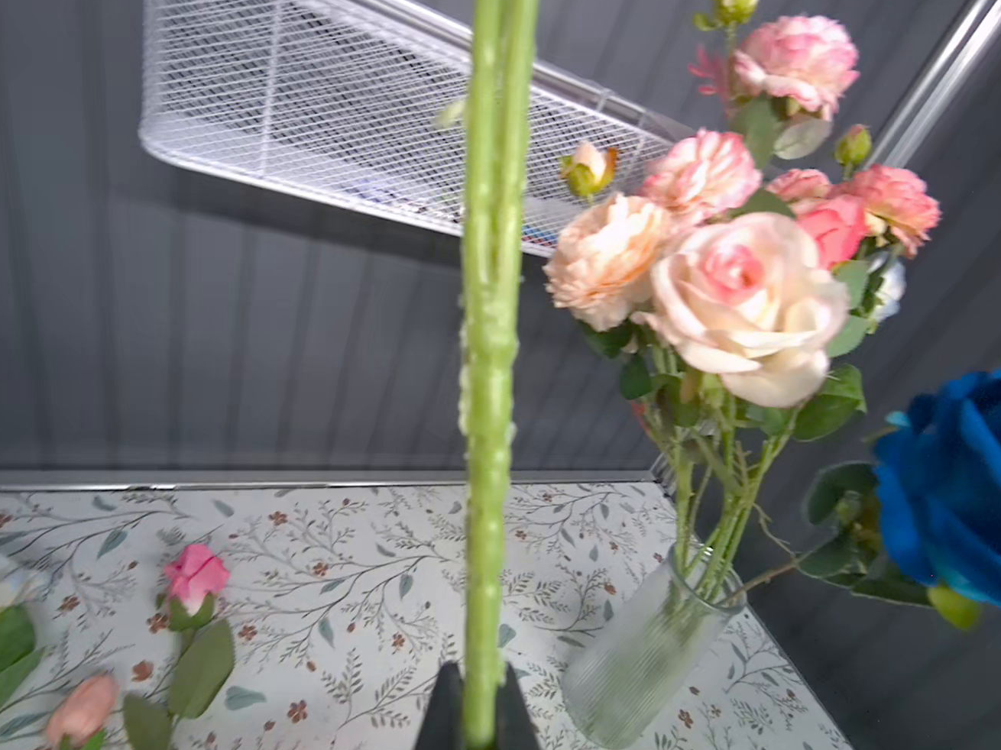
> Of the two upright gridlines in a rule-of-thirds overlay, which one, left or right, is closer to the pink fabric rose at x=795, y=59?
right
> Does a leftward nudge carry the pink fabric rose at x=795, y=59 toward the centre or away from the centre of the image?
toward the centre
